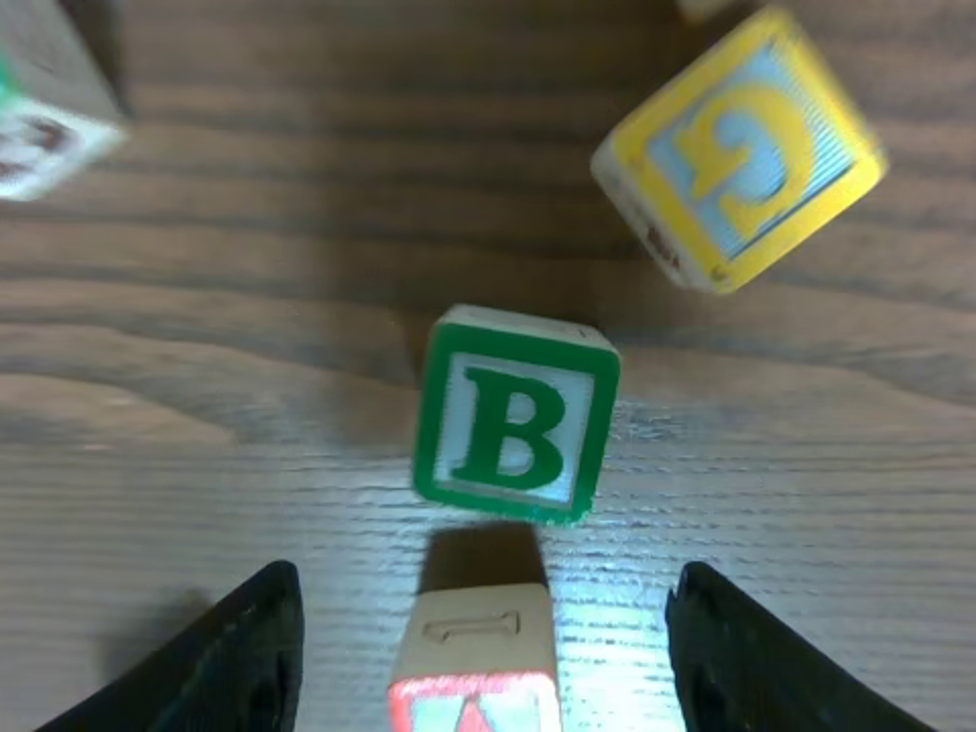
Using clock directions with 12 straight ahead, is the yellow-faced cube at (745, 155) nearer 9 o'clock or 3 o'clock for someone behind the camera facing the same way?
3 o'clock
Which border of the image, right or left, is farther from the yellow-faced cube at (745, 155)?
left
